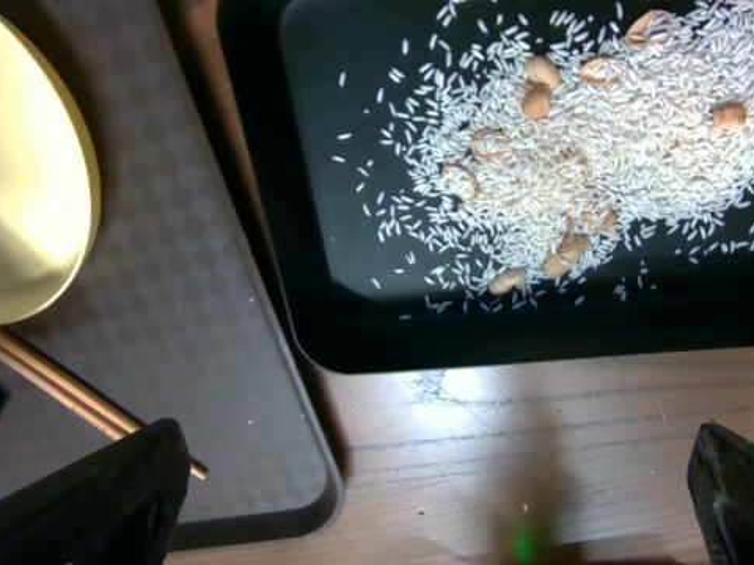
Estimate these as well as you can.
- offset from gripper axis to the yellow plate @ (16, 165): left by 0.23 m; up by 0.01 m
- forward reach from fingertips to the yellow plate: 0.20 m
